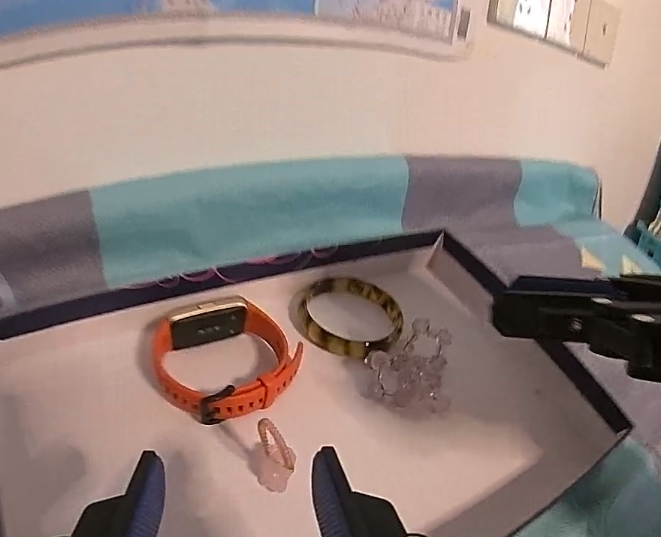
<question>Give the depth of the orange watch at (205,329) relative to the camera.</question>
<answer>Approx. 228 millimeters</answer>
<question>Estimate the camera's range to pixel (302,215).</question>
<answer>Approx. 351 millimeters</answer>
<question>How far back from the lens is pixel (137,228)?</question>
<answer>Approx. 286 millimeters</answer>
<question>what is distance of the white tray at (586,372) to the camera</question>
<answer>Approx. 234 millimeters</answer>
